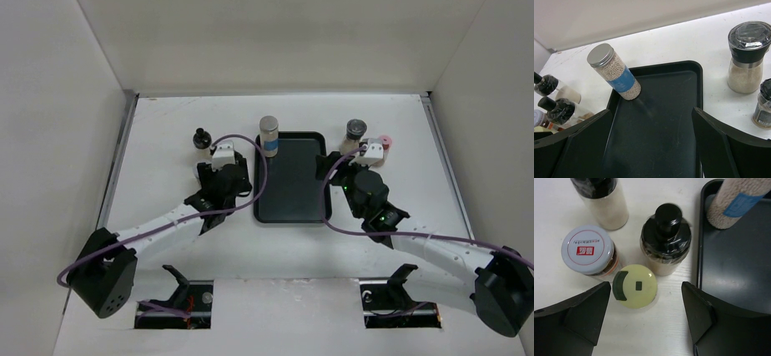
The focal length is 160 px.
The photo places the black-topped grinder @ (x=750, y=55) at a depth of 9.3in.
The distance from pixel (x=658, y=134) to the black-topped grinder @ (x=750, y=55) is 9.1in.
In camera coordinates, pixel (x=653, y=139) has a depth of 13.6in.
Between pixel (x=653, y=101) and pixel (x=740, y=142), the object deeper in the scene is pixel (x=653, y=101).
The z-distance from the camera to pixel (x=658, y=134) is 13.7in.
